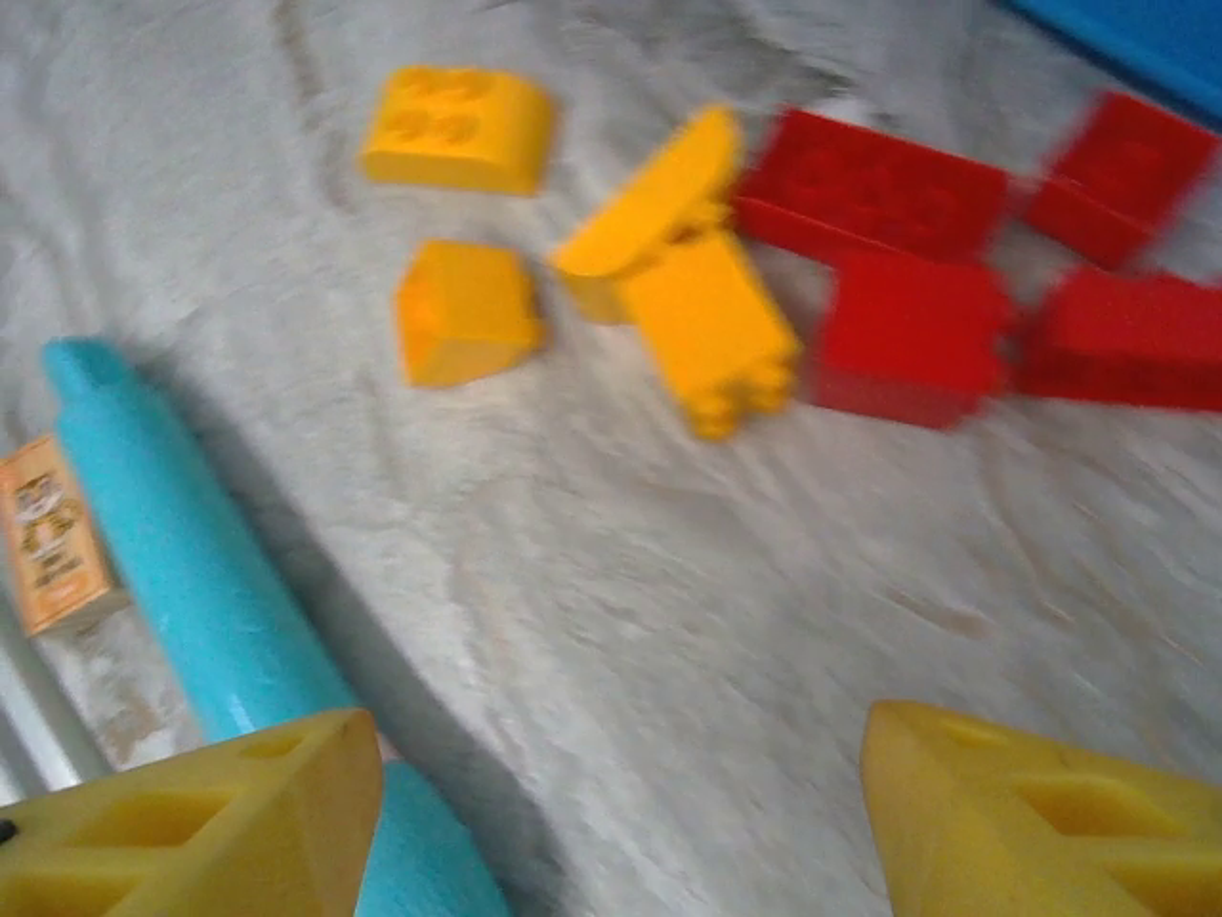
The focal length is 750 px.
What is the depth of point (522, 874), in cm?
18.9
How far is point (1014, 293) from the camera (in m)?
0.204
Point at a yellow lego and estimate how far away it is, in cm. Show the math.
Pixel: (468, 128)
Endpoints: (375, 119), (550, 137)
Size in pixels = √((550 - 375)² + (137 - 119)²) = 176 px
Physical size ≈ 5.6 cm
Distance from the camera = focal length · physical size / size in pixels = 750 · 5.6 / 176 = 23.9 cm
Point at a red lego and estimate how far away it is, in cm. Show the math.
Pixel: (1114, 186)
Endpoints: (1071, 142), (1169, 215)
Size in pixels = √((1169 - 1071)² + (215 - 142)²) = 122 px
Physical size ≈ 3.0 cm
Distance from the camera = focal length · physical size / size in pixels = 750 · 3.0 / 122 = 18.4 cm
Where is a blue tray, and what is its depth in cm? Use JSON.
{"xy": [1169, 42], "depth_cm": 18.0}
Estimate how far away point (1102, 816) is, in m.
0.070
